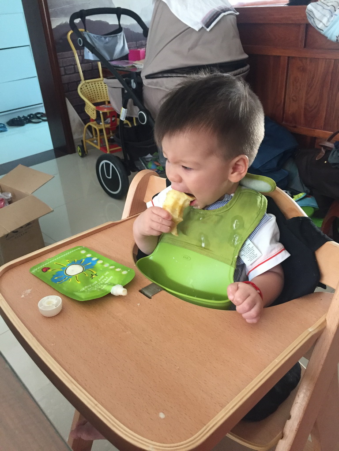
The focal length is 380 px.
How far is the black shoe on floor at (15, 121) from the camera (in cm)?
458.6
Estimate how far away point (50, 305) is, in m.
0.720
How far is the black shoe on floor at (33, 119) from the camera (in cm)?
471.1
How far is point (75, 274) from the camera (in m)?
0.814
